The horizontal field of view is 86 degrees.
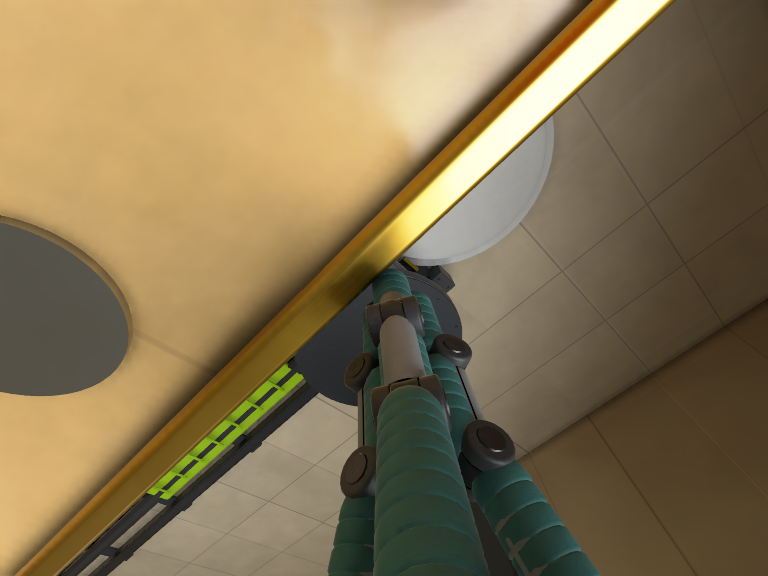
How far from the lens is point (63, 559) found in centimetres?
24.8

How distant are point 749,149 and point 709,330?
68.8cm

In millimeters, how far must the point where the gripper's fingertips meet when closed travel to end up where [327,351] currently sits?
888

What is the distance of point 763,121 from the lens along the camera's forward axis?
3.685 feet

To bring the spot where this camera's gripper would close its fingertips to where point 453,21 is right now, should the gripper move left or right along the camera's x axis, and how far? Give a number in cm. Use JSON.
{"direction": "right", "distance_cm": 1.8}

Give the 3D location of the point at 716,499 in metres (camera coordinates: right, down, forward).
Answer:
(1.028, 0.654, 1.272)

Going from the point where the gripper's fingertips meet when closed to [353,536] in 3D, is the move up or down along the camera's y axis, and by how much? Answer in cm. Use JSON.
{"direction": "down", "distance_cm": 5.1}

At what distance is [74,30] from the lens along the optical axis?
0.417 feet

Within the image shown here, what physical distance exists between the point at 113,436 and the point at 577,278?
1354 mm

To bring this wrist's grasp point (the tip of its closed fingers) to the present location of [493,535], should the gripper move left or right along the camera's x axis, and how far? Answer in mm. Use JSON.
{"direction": "right", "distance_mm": 159}

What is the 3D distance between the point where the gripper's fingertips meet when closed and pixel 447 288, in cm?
105.1

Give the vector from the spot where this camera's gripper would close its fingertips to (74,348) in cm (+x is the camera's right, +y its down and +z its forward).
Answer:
(-14.2, 1.6, 0.6)

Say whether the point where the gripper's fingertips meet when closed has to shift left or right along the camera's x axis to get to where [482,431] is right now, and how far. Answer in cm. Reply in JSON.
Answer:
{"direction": "right", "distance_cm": 2.2}

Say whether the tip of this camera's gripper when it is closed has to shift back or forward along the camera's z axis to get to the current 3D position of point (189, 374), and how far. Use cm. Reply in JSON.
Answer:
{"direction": "forward", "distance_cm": 2.8}

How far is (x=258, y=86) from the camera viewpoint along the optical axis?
141 mm

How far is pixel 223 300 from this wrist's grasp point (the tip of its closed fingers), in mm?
78

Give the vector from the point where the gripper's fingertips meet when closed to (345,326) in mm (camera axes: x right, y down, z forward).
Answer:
(-99, 83, 828)

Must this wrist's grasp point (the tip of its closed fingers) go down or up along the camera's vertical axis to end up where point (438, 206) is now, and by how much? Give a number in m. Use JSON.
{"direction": "up", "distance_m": 0.042}

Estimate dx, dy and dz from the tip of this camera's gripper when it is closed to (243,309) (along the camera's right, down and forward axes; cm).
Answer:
(-7.0, -0.1, 1.2)

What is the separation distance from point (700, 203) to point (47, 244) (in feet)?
5.070
